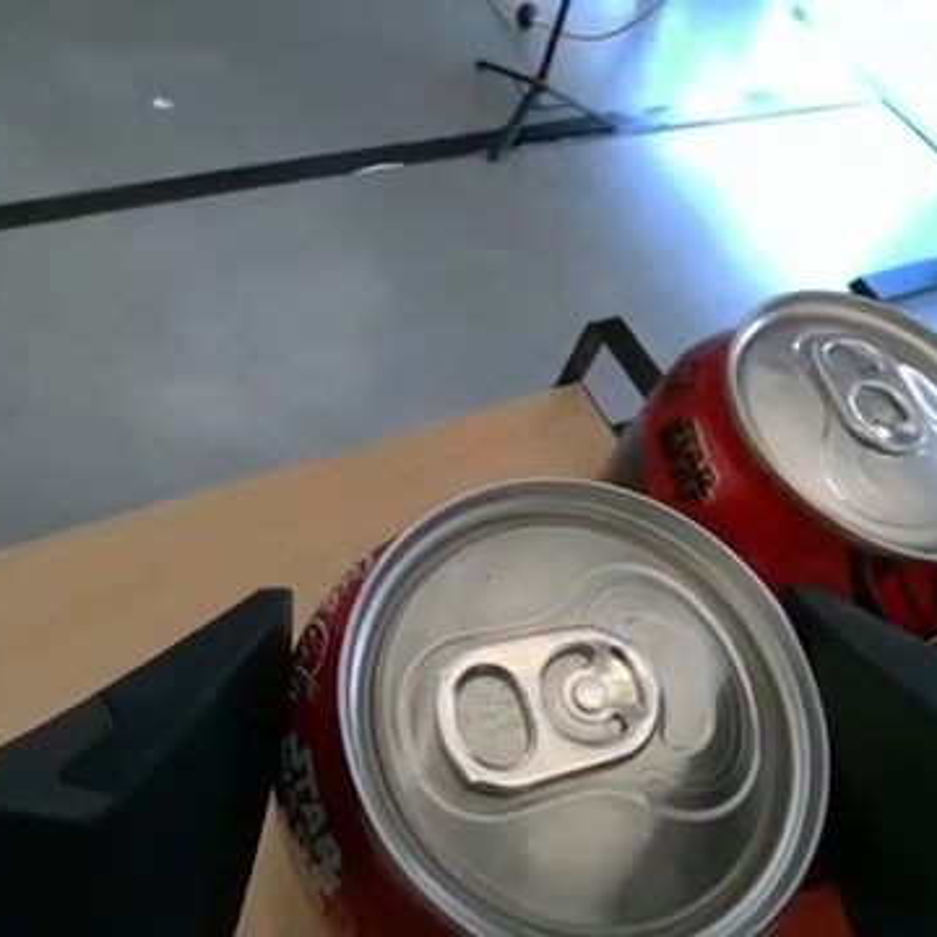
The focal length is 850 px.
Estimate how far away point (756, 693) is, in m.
0.087
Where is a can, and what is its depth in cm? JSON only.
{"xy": [555, 766], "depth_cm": 7.8}
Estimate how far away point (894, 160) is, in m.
2.333
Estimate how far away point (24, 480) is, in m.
1.301
